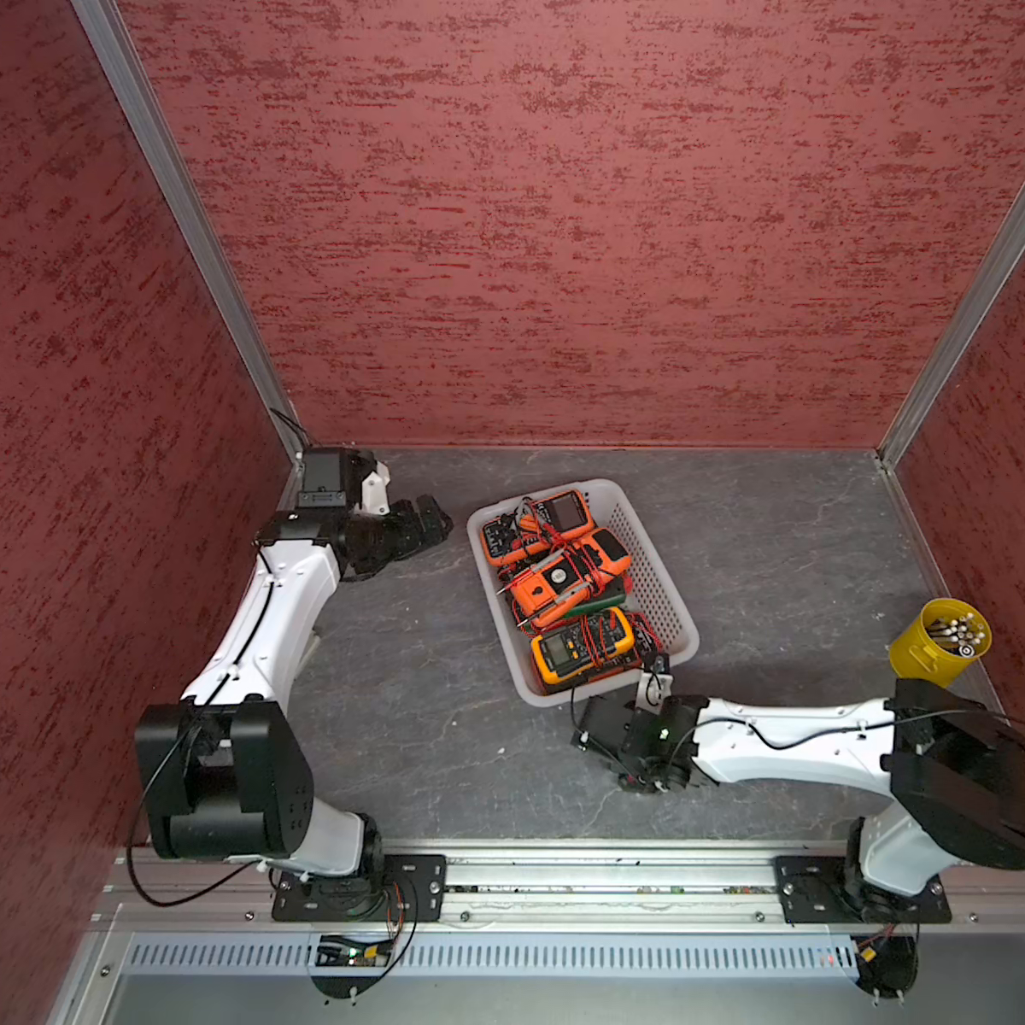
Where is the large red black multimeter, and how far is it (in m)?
(625, 639), 0.874 m
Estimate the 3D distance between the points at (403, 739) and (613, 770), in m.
0.357
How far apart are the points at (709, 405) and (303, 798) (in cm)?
95.2
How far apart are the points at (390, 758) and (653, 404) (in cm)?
75.8
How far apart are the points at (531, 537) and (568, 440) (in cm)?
35.5
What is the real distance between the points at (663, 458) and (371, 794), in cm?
77.5
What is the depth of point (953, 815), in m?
0.428
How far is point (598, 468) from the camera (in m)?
1.211
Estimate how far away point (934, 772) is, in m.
0.436
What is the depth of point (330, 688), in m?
0.924
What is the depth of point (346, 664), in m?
0.942
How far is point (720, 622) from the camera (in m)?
0.999
